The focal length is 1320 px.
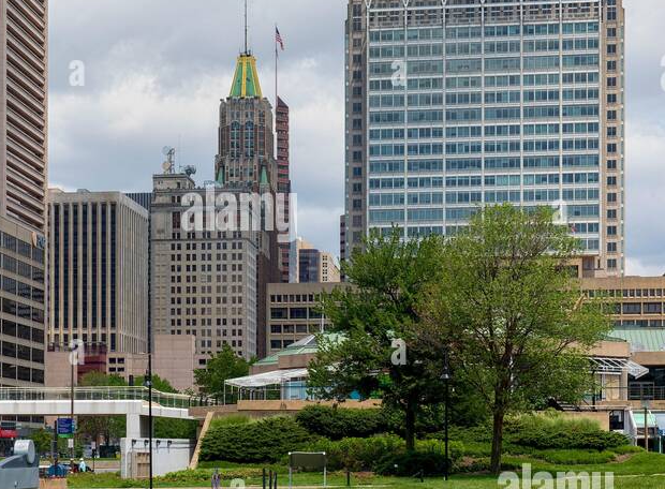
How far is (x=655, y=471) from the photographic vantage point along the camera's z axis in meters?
61.7

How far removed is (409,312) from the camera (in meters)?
66.5

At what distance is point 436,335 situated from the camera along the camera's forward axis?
193ft

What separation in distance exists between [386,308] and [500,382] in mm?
10421

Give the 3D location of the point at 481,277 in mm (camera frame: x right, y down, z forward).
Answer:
(6496, 1447, 58405)

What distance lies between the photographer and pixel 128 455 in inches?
2821

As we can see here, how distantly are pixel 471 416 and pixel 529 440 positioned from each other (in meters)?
7.93

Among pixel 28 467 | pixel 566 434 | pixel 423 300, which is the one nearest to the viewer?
pixel 28 467

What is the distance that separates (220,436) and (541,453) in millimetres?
18653

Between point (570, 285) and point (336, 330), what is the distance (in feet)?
45.7

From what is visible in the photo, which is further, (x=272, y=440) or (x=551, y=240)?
(x=272, y=440)

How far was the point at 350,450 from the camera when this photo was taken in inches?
2730

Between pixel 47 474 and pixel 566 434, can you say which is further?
pixel 566 434

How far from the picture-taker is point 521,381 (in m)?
57.8

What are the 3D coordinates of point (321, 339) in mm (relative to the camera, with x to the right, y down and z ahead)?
(-616, 5110, 70817)

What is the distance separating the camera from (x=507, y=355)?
57743mm

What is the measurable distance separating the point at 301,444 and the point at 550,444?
14.0 m

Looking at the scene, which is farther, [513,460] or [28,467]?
[513,460]

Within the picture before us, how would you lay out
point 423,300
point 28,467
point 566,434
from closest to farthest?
point 28,467 → point 423,300 → point 566,434

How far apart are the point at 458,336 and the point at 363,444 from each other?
15.3m

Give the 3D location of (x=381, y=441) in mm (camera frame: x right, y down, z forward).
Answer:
(2639, 10718, 71843)

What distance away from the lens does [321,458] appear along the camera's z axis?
6169 cm

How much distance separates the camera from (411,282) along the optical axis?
217 ft
